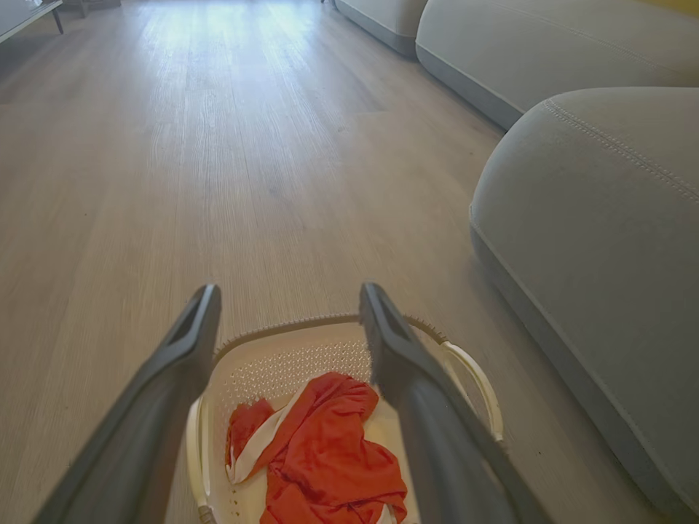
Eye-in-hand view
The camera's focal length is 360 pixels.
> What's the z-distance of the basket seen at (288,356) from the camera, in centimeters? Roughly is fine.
47 cm
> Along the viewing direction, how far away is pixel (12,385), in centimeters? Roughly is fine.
48 cm
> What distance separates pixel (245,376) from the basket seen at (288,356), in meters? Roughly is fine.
0.06 m
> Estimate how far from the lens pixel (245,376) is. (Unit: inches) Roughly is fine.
18 in
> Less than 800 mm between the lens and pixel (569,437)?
yes
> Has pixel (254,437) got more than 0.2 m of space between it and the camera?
yes
